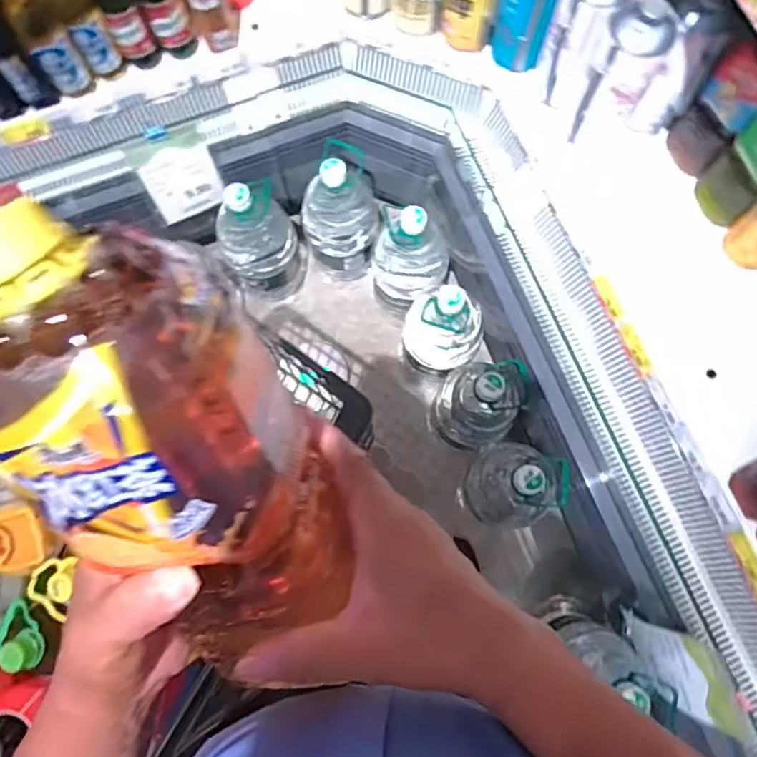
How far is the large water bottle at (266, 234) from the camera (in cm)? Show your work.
Endpoints: (225, 186), (292, 295)
Actual size ≈ 29.0 cm
Apparent size = √((292 - 225)² + (295 - 186)²) = 128 px
Focal length ≈ 550 px
Depth = focal length × actual size / apparent size = 550 × 29.0 / 128 = 124.6 cm
